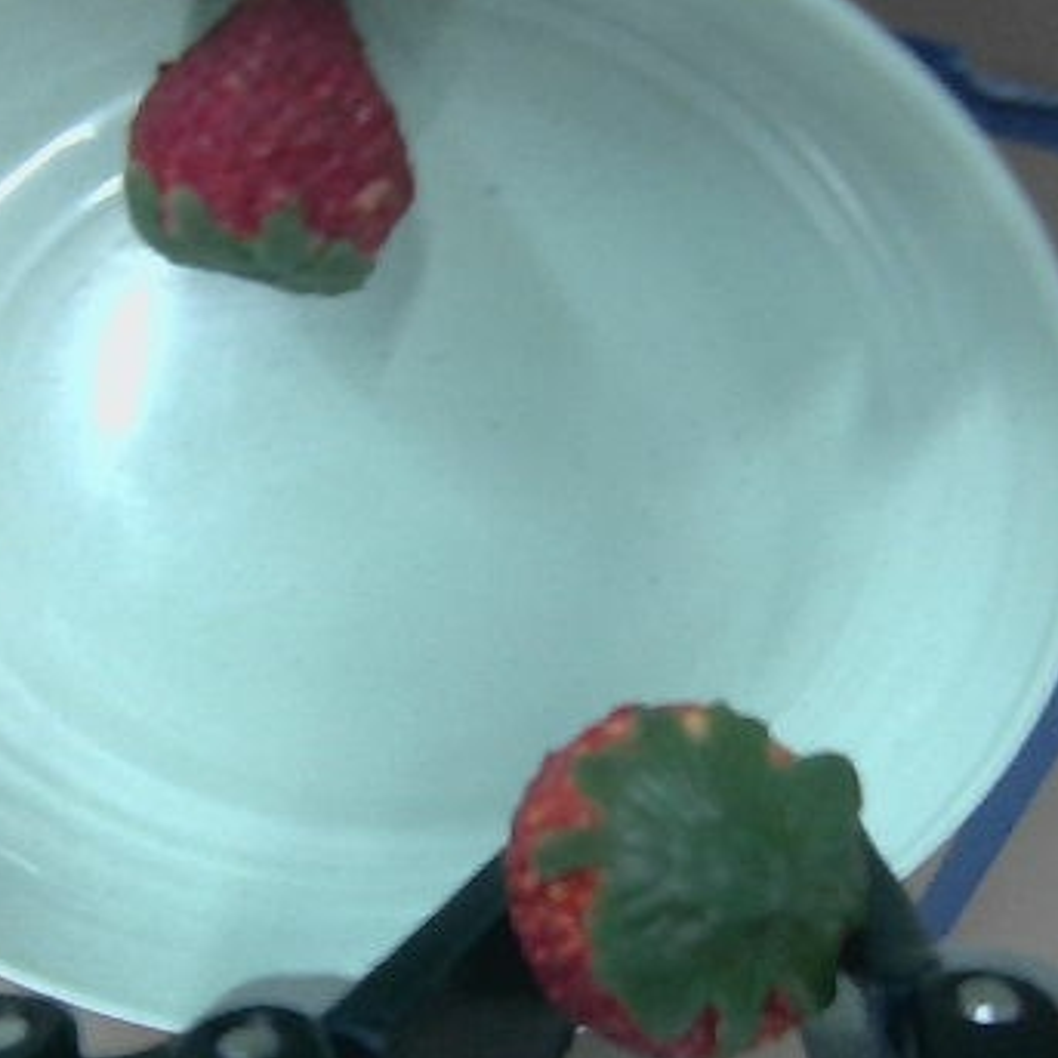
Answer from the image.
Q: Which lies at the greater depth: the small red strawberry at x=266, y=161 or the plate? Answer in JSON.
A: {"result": "plate"}
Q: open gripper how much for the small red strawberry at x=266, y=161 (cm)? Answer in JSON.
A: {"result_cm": 3.2}
